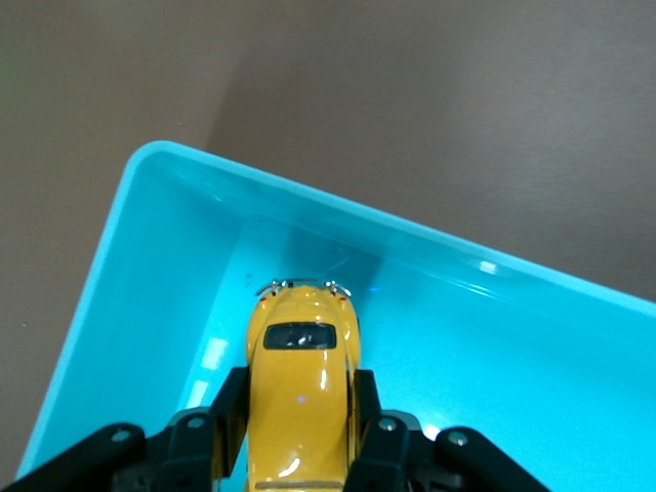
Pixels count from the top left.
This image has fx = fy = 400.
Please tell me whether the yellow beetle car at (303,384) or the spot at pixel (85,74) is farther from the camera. spot at pixel (85,74)
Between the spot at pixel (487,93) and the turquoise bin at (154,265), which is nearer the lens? turquoise bin at (154,265)
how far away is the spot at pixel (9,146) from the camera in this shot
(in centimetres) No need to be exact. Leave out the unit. 28
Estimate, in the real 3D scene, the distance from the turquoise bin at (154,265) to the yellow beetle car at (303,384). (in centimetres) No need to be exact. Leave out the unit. 9
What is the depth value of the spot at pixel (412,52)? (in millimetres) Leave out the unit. 238
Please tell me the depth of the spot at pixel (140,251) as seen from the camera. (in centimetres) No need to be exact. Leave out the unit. 17
